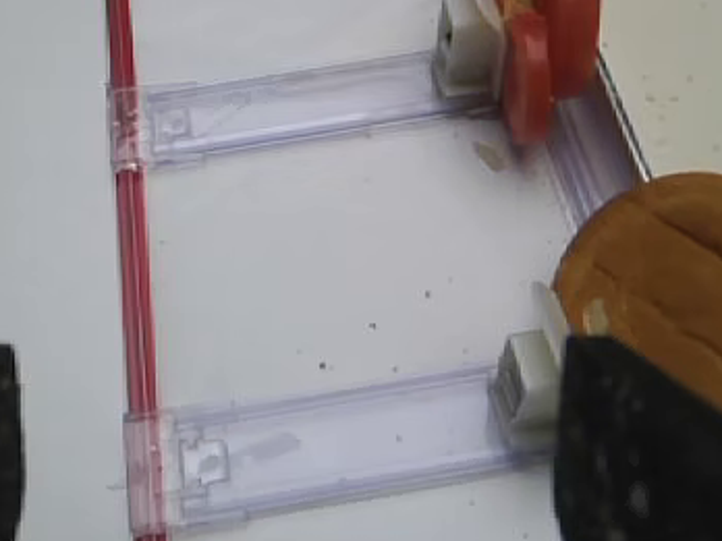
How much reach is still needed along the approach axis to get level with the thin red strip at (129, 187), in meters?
0.262 m
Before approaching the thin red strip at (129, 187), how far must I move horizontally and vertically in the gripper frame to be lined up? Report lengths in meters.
left by 0.057 m, then down by 0.078 m
